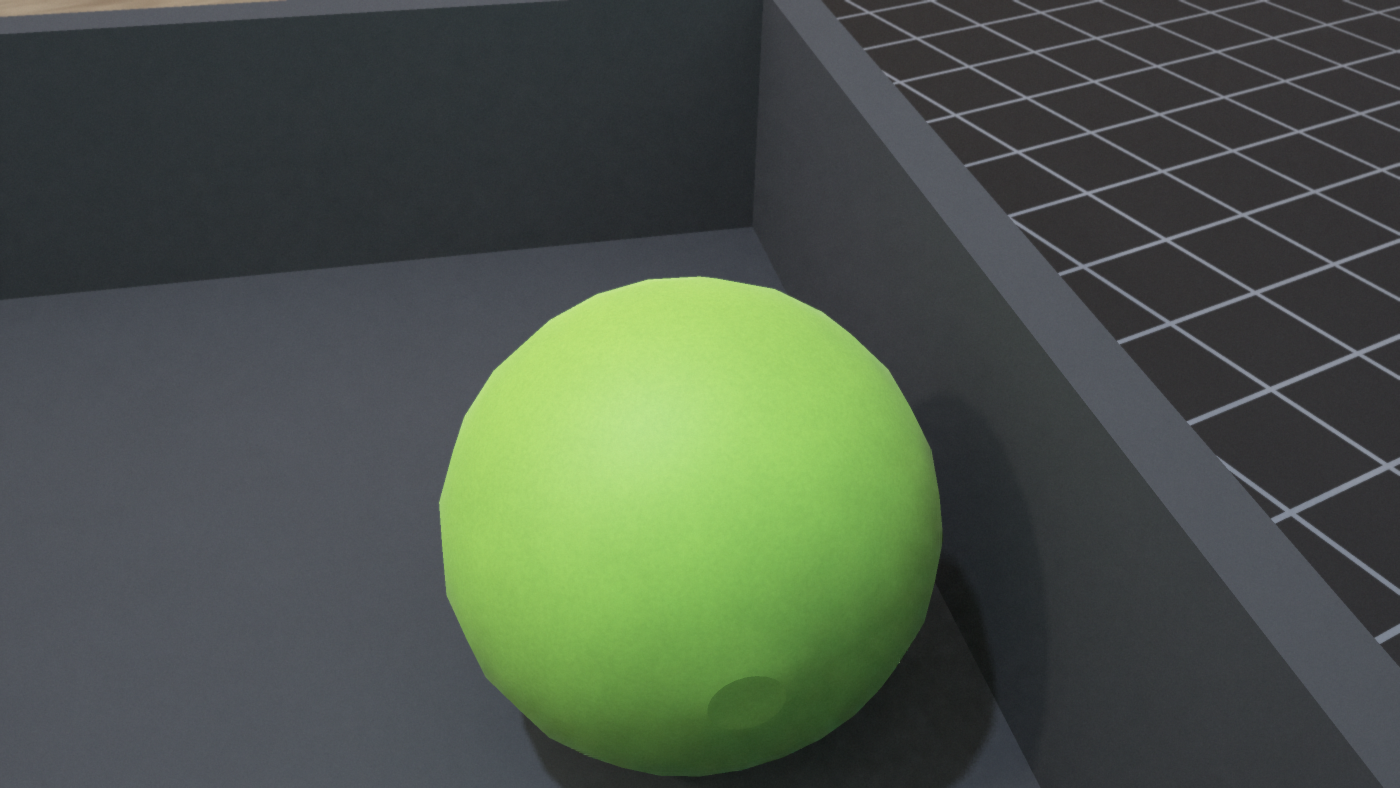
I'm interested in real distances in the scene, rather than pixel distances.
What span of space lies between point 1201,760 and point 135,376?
0.254 m

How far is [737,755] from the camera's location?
0.587 feet

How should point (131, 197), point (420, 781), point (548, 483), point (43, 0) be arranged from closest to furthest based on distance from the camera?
point (548, 483)
point (420, 781)
point (131, 197)
point (43, 0)

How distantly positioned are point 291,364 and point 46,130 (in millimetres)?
84

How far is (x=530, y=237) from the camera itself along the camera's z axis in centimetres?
34.6

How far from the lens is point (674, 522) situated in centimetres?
15.8

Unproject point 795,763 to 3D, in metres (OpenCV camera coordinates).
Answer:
(0.017, 0.065, 0.209)

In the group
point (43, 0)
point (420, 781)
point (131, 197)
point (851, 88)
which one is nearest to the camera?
point (420, 781)

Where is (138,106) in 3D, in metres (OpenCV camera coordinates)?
(-0.141, -0.072, 0.299)

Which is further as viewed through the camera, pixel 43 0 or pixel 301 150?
pixel 43 0

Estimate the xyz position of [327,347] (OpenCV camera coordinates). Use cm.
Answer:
(-9.6, -1.2, 30.7)

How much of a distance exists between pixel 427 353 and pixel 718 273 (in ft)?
0.281

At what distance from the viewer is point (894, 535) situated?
0.171m

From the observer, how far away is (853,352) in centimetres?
18.2

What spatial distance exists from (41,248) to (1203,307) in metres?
0.317

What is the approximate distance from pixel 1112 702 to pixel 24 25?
11.17 inches

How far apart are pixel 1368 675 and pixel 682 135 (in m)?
0.241

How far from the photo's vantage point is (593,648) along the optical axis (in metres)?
0.163

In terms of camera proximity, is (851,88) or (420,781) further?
(851,88)

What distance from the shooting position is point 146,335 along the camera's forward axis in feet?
1.016

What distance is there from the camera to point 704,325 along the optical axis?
0.172m

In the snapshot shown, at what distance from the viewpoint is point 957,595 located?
0.233m

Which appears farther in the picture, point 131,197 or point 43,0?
point 43,0
